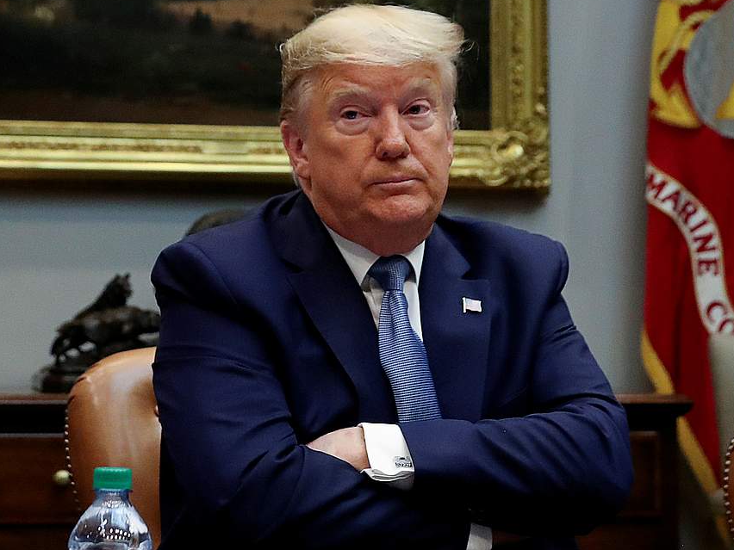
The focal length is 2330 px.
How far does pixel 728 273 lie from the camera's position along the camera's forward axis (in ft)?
28.1

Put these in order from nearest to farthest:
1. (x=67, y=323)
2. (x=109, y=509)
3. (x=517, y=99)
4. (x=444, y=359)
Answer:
1. (x=109, y=509)
2. (x=444, y=359)
3. (x=67, y=323)
4. (x=517, y=99)

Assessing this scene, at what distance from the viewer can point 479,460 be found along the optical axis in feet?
13.3

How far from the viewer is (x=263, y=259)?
4.51 m

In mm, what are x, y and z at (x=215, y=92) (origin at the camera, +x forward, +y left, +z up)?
(8578, 557, 673)

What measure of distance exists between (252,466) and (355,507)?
193 mm

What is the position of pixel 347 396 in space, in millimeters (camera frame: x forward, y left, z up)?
(4296, 36, -224)

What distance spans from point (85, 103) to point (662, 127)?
2.15 meters

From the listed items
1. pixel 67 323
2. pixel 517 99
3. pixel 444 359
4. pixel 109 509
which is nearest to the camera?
pixel 109 509

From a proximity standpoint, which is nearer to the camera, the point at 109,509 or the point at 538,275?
the point at 109,509

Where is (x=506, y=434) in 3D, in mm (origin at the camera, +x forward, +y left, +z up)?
(4196, -251, -287)

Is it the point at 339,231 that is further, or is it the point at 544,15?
the point at 544,15

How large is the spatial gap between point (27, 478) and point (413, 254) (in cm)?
265

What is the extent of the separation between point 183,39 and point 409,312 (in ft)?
13.6

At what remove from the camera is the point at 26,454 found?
700 cm

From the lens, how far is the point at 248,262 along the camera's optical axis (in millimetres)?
4452

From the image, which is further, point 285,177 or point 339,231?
point 285,177

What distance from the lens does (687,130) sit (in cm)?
864

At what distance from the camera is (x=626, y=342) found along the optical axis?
9.17 meters

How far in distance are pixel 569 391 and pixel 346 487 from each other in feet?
2.50

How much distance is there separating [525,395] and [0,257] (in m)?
4.11

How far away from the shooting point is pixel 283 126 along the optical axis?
4.77 metres

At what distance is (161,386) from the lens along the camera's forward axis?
431 cm
